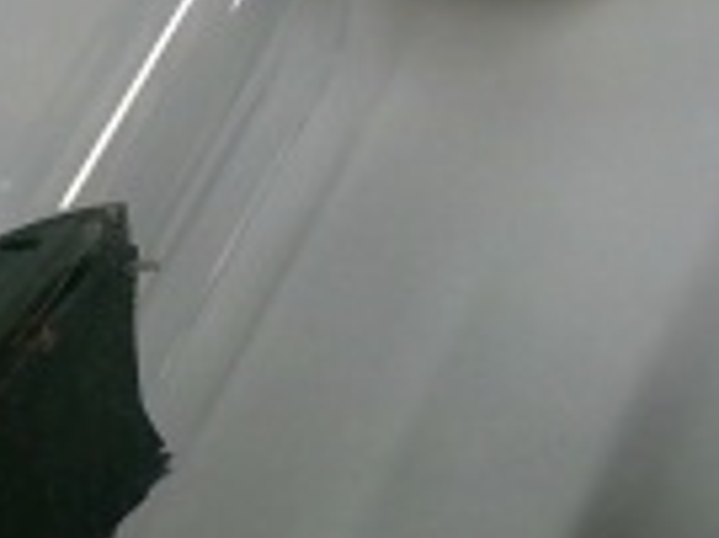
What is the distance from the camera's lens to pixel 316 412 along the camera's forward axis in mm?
146

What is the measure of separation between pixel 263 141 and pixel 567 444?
0.06 meters

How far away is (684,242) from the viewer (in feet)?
0.47

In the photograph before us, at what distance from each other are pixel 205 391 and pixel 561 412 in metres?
0.04

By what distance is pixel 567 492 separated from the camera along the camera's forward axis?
13.9cm

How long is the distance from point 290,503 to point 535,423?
0.104 ft

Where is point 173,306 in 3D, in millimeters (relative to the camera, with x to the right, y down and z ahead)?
(-24, 5, 152)

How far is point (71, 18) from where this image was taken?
16.5 cm

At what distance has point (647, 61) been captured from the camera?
0.15 meters

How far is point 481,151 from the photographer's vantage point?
152mm

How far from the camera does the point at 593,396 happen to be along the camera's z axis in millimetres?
141

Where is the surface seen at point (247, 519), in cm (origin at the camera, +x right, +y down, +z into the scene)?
(-1.4, 3.1, 14.4)

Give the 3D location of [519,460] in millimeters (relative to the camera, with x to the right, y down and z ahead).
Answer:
(20, 23, 141)

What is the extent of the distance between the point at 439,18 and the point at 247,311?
0.05 meters

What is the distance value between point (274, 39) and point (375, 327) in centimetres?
4.3

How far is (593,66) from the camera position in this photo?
152mm

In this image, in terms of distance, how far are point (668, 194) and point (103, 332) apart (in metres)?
0.08

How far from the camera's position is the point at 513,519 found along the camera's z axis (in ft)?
0.46
